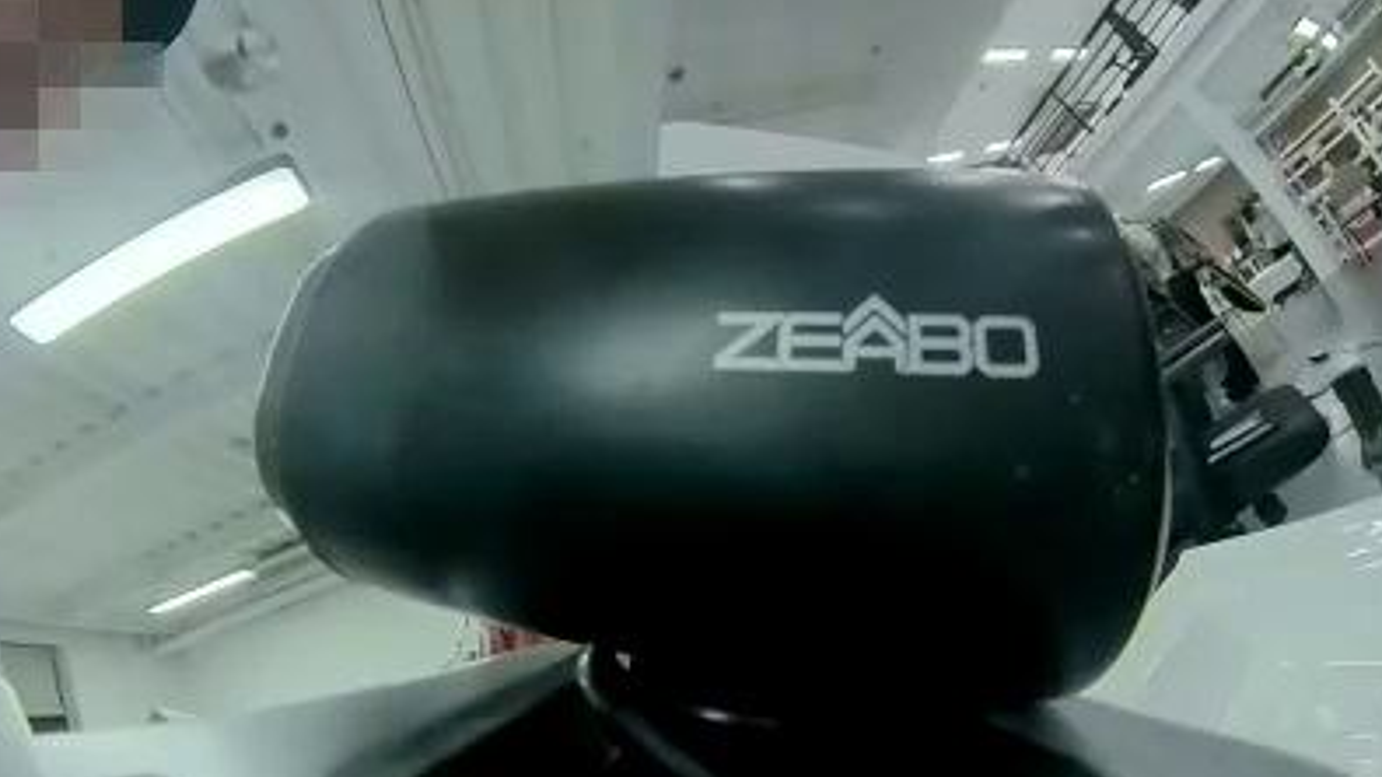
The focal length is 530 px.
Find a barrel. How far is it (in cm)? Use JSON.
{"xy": [729, 428], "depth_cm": 6.6}
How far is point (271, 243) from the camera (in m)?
1.641
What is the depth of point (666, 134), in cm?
324.1
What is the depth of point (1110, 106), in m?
4.444
